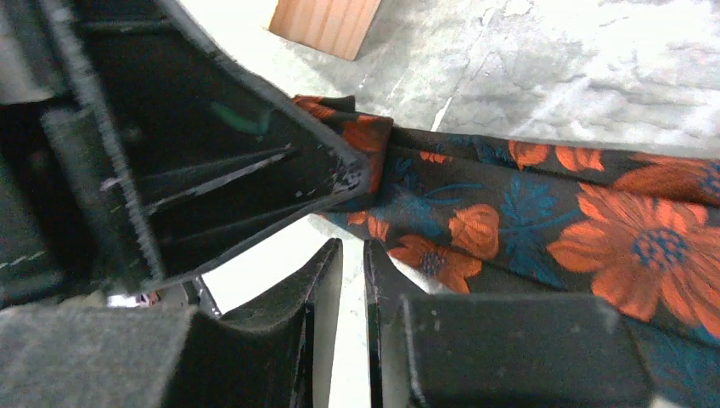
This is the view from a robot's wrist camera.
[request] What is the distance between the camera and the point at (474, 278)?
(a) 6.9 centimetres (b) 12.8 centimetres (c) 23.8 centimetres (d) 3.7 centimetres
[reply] (b) 12.8 centimetres
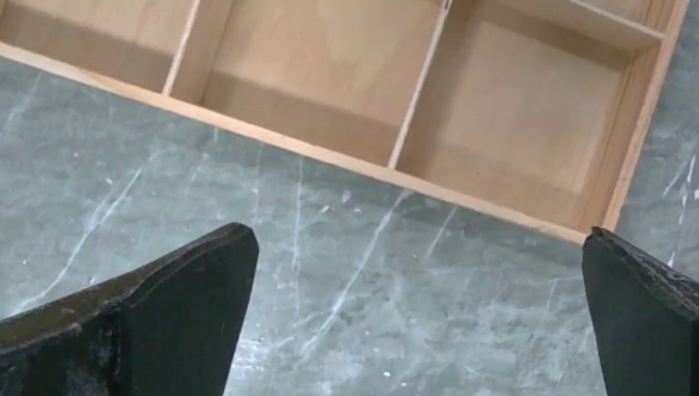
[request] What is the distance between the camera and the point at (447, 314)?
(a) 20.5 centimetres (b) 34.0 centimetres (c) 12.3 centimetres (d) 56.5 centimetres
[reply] (b) 34.0 centimetres
